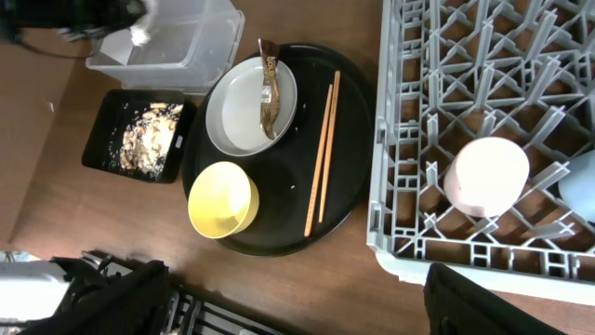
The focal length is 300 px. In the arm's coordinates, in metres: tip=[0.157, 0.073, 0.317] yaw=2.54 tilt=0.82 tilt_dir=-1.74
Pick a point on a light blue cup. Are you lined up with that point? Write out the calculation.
Light blue cup: pixel (581, 186)
Going straight down, the gripper lands at: (399, 264)
Offset right in the image ≈ 0.173 m
Offset up in the image ≈ 0.070 m
Image right, in the arm's axes = (cos(yaw), sin(yaw)) = (cos(2.54), sin(2.54)) = (-0.824, 0.566)
Image up, in the arm's axes = (-sin(yaw), cos(yaw)) = (-0.566, -0.824)
Move = offset right · image right + offset up · image up = 0.173 · (-0.824, 0.566) + 0.070 · (-0.566, -0.824) = (-0.182, 0.040) m
Target = tip + move = (0.157, 0.073) + (-0.182, 0.040) = (-0.025, 0.113) m
Length of the move = √((-0.182)² + 0.040²) = 0.186 m
Lined up (within 0.02 m)? 0.186 ≥ 0.02, so no
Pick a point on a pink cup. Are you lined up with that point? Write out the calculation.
Pink cup: pixel (486, 175)
Going straight down, the gripper lands at: (399, 264)
Offset right in the image ≈ 0.092 m
Offset up in the image ≈ 0.079 m
Image right, in the arm's axes = (cos(yaw), sin(yaw)) = (cos(2.54), sin(2.54)) = (-0.824, 0.566)
Image up, in the arm's axes = (-sin(yaw), cos(yaw)) = (-0.566, -0.824)
Move = offset right · image right + offset up · image up = 0.092 · (-0.824, 0.566) + 0.079 · (-0.566, -0.824) = (-0.121, -0.013) m
Target = tip + move = (0.157, 0.073) + (-0.121, -0.013) = (0.036, 0.060) m
Length of the move = √((-0.121)² + (-0.013)²) = 0.122 m
Lined up (within 0.02 m)? 0.122 ≥ 0.02, so no
